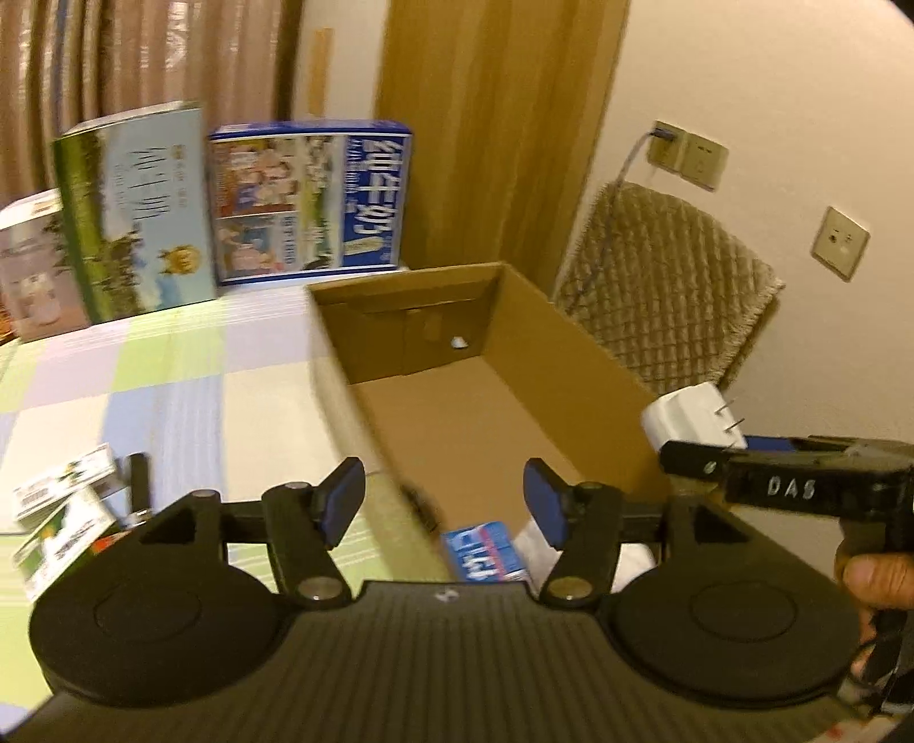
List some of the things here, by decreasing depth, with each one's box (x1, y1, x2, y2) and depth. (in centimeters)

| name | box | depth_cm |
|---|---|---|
| beige quilted chair | [556, 183, 784, 395] | 70.4 |
| wall power socket | [648, 121, 689, 173] | 66.9 |
| brown curtain | [376, 0, 628, 291] | 66.1 |
| wall power socket | [680, 134, 728, 190] | 60.9 |
| blue milk carton box | [210, 120, 411, 285] | 52.9 |
| brown cardboard box | [310, 263, 670, 578] | 48.1 |
| blue milk carton box | [54, 102, 216, 322] | 37.6 |
| blue small box | [441, 522, 529, 582] | 29.0 |

